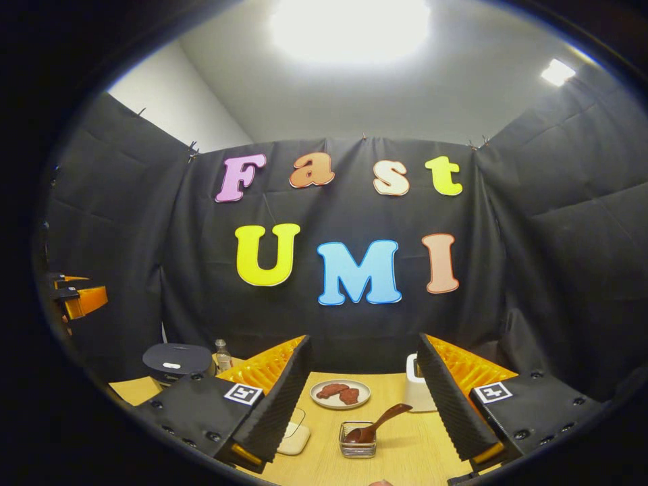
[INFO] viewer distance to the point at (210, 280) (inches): 39.0
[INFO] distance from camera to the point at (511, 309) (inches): 25.7
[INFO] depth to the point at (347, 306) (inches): 34.5
